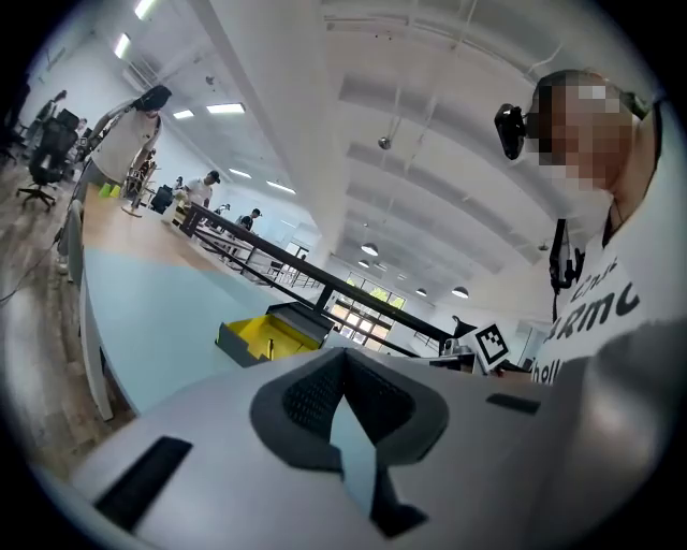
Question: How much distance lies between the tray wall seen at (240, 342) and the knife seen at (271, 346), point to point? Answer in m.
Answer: about 0.11 metres

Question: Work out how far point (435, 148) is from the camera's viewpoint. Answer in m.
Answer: about 2.18 metres

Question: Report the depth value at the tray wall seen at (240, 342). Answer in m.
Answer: about 0.29 metres

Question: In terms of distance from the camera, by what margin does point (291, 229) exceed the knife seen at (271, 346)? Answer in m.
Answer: about 4.75 metres

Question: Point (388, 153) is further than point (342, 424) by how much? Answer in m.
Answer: about 2.51 metres

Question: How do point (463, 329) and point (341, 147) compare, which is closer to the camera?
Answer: point (463, 329)

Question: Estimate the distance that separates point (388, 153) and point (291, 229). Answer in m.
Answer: about 3.65 metres

